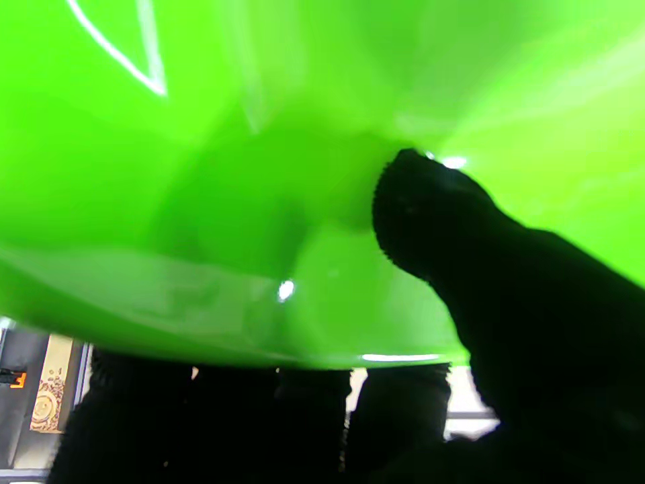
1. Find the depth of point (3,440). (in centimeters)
53.2 centimeters
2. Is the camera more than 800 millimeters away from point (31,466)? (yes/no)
no
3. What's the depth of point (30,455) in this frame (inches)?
20.8 inches
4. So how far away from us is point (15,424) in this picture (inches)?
21.4 inches
